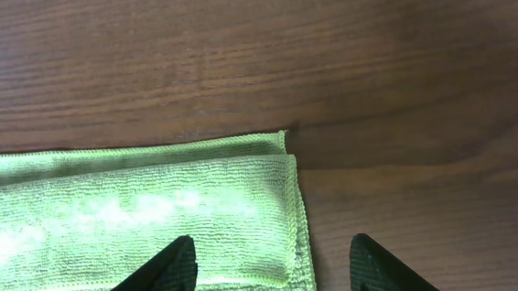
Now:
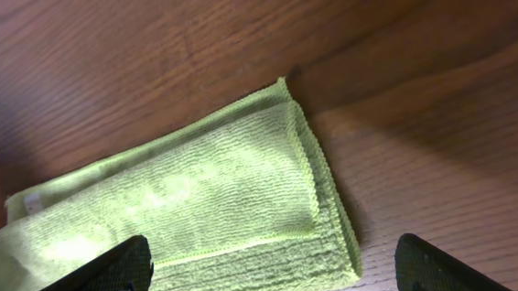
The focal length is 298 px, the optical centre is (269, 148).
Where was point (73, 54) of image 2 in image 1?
[63, 32]
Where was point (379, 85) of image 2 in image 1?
[364, 161]
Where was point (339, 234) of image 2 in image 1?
[309, 282]
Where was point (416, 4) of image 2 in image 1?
[405, 107]
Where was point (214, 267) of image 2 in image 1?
out of view
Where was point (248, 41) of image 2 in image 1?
[260, 87]
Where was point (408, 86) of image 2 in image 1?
[386, 169]
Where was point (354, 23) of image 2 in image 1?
[355, 105]
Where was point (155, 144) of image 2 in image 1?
[132, 151]
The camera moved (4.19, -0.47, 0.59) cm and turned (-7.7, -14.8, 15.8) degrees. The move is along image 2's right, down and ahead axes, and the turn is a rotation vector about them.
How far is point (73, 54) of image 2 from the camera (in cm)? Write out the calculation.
Same point in image 1: (63, 32)
Lens distortion: small
Without the rotation = (63, 32) rotated by (7.7, 14.8, -15.8) degrees = (129, 50)
Shift in x = 129 - 73 = 56 px
Pixels from centre = 129 - 269 = -140 px
Depth = (focal length · move right - pixels from centre · move ahead) / shift = (298 · 4.19 - (-140) · 0.59) / 56 = (1248.62 - (-82.6)) / 56 = 1331.22 / 56 = 23.8 cm
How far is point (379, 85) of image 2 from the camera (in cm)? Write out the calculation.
Same point in image 1: (364, 161)
Lens distortion: small
Without the rotation = (364, 161) rotated by (7.7, 14.8, -15.8) degrees = (453, 78)
Shift in x = 453 - 379 = 74 px
Pixels from centre = 453 - 269 = 184 px
Depth = (focal length · move right - pixels from centre · move ahead) / shift = (298 · 4.19 - 184 · 0.59) / 74 = (1248.62 - 108.56) / 74 = 1140.06 / 74 = 15.4 cm
